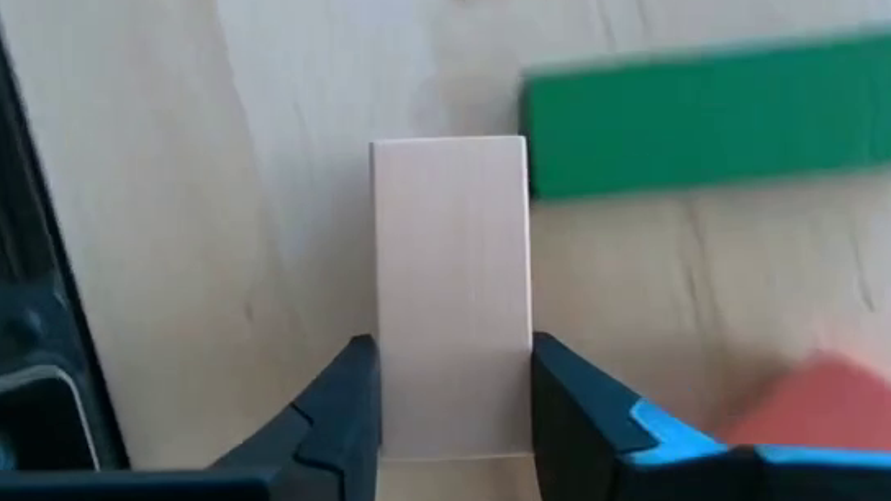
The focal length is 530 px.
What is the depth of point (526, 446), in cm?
9.4
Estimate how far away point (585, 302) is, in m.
0.113
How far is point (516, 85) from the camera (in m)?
0.111
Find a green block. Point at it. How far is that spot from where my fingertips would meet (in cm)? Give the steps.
Where the fingertips would meet: at (449, 358), depth ≈ 10.9 cm
Green block: at (683, 120), depth ≈ 9.6 cm
Ahead = object depth - fingertip depth = 9.6 - 10.9 = -1.3 cm
Right of the fingertips ≈ 4.2 cm
Down from the fingertips ≈ -4.5 cm
Straight-line distance = √(ahead² + right² + down²) = √((-1.3)² + 4.2² + (-4.5)²) = 6.3 cm
